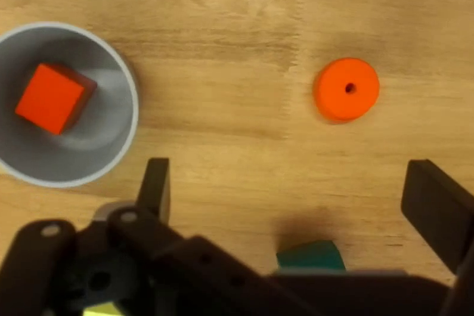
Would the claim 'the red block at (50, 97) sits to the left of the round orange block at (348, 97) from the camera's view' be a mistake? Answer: no
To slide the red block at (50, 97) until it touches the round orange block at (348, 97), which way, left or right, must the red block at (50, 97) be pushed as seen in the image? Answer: right
